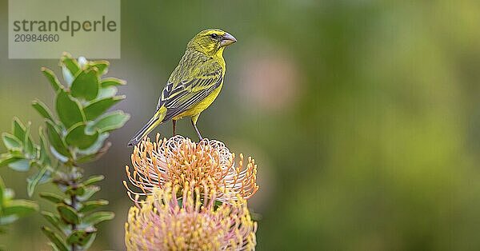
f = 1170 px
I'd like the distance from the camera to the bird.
About 39.6in from the camera.
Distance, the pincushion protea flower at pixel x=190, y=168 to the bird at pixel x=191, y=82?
Around 5.4in, point to point.
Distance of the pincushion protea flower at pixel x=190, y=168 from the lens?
That's 35.0in.
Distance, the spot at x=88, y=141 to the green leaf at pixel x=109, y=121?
My estimate is 1.4in.
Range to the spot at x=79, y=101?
The depth is 29.7in.
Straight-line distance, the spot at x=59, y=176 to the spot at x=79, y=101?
They're about 2.0in apart.
